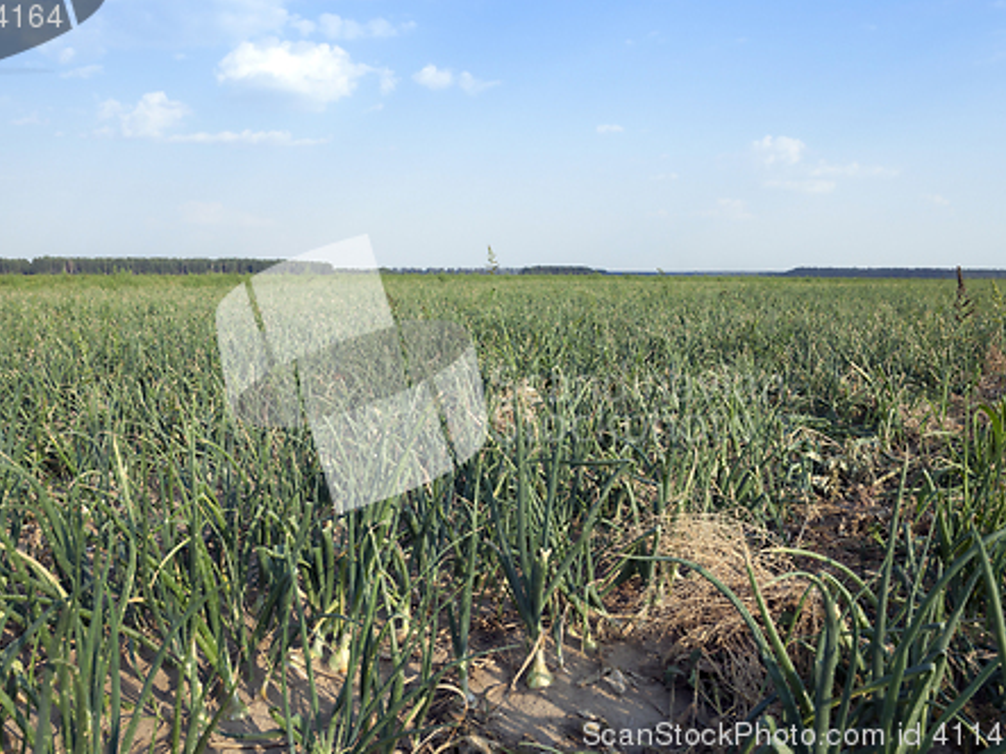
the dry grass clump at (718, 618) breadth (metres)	0.38
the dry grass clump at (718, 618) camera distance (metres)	1.41
